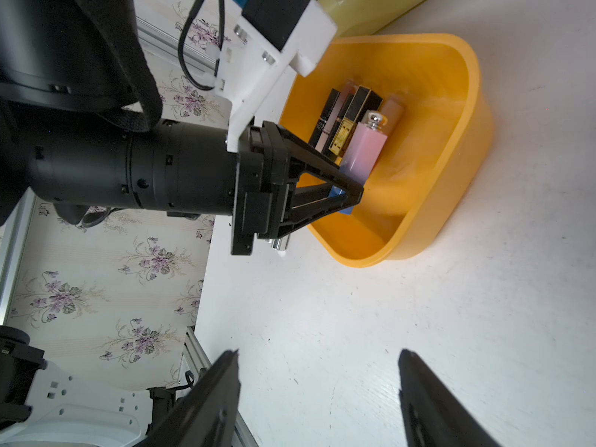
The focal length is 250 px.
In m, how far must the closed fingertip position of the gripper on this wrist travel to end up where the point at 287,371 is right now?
0.28

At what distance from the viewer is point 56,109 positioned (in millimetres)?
139

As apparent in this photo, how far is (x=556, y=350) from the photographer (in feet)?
0.45

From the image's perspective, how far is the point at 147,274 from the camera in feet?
2.39

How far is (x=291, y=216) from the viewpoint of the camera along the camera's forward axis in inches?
7.36

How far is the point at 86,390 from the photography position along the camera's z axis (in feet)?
1.13

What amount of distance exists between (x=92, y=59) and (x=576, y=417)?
30.0cm

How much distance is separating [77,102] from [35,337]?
0.75 meters

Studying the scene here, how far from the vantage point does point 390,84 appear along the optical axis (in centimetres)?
25.4

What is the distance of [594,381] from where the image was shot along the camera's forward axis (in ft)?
0.40

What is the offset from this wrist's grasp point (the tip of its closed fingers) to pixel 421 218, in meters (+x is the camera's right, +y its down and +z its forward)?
(0.077, -0.053, 0.068)

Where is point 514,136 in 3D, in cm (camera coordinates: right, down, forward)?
(15.5, -5.8, 16.9)

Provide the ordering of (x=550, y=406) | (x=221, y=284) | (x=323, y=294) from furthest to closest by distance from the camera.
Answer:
1. (x=221, y=284)
2. (x=323, y=294)
3. (x=550, y=406)

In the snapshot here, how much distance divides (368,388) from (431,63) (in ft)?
0.87

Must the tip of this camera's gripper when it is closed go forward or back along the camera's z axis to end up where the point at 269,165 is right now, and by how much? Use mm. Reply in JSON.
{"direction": "forward", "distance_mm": 56}

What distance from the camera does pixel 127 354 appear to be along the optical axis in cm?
70.9

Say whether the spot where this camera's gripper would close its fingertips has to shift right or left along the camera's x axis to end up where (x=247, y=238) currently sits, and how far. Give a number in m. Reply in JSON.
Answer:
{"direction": "left", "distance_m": 0.038}

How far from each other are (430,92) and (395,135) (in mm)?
46

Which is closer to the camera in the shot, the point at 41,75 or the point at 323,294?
the point at 41,75

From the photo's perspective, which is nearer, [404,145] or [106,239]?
[404,145]

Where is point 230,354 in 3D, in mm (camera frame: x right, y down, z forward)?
(-25, 46, 96)

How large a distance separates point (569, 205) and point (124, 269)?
0.85 metres

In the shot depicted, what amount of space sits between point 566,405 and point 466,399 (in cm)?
5.4

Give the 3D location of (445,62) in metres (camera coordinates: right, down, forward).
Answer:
(0.105, -0.107, 0.171)

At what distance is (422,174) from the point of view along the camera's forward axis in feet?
0.72

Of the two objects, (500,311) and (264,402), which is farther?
(264,402)

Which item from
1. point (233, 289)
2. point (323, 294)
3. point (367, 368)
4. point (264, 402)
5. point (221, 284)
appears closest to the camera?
point (367, 368)
